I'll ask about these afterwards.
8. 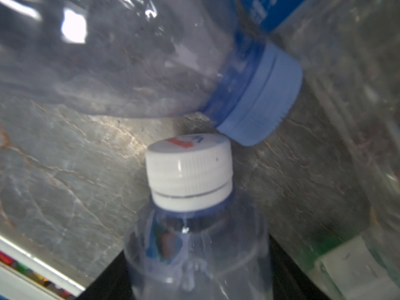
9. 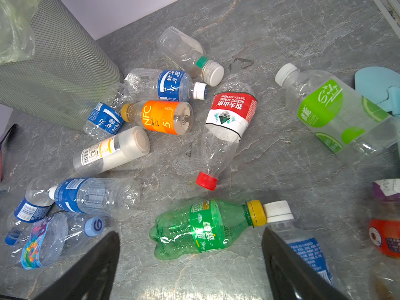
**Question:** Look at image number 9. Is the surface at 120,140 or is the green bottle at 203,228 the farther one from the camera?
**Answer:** The surface at 120,140.

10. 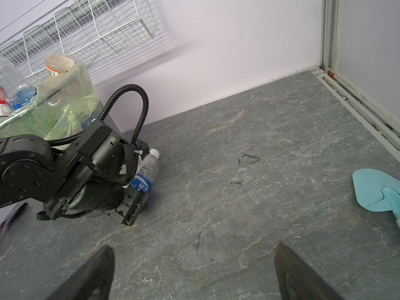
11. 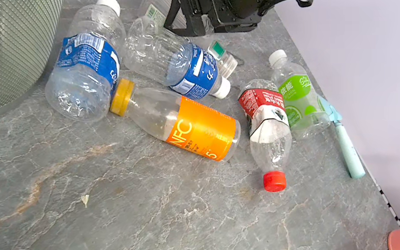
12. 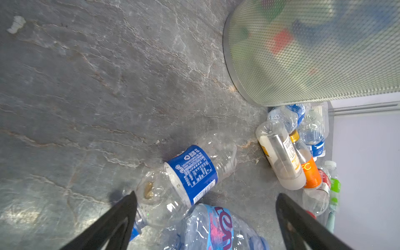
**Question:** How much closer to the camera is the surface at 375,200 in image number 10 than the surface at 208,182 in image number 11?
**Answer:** 124 millimeters.

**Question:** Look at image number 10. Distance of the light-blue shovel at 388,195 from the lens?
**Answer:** 270 millimeters.

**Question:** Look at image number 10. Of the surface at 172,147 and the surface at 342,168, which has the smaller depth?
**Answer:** The surface at 342,168.

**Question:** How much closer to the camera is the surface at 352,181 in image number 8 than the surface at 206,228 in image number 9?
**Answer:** 117 millimeters.

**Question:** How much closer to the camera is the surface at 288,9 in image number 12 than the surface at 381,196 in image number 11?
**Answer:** 423 millimeters.

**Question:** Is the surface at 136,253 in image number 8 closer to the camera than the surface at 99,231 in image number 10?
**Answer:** Yes.

